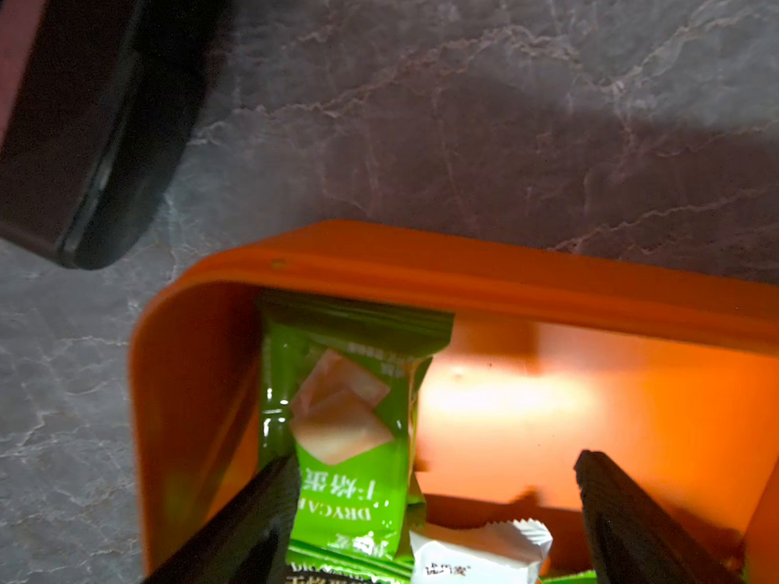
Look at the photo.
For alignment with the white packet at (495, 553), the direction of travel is right.
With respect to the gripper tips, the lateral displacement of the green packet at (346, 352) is 0.9 inches to the left.
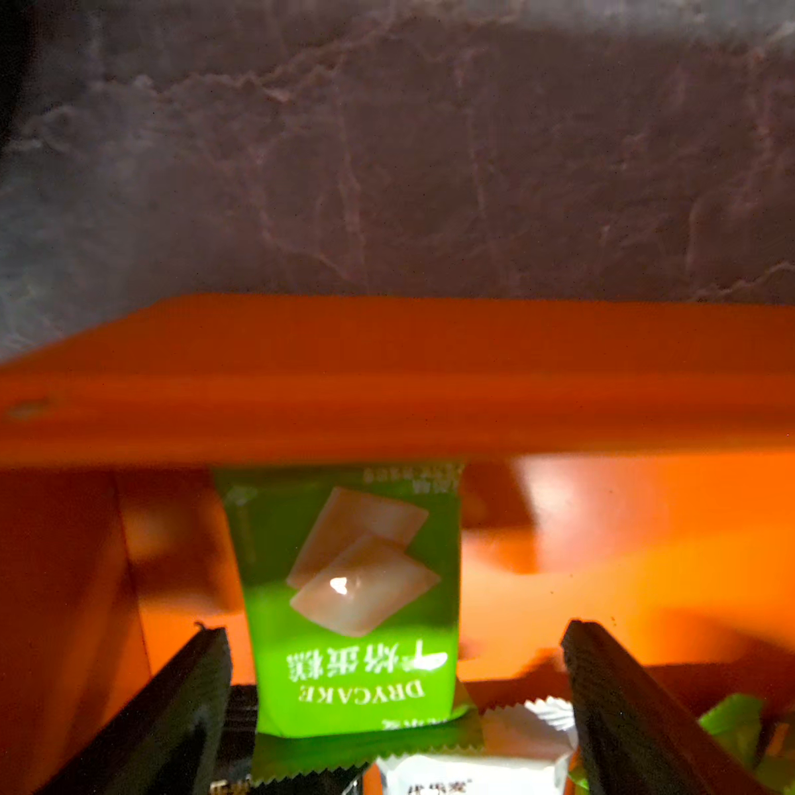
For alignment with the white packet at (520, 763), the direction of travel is right.
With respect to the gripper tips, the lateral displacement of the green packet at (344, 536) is 0.4 inches to the left.
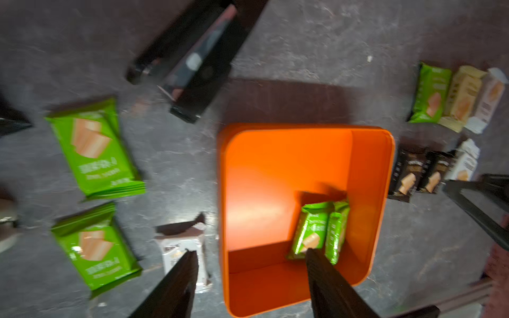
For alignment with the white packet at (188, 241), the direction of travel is left.
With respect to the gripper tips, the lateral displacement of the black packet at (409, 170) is 9.3 inches to the right.
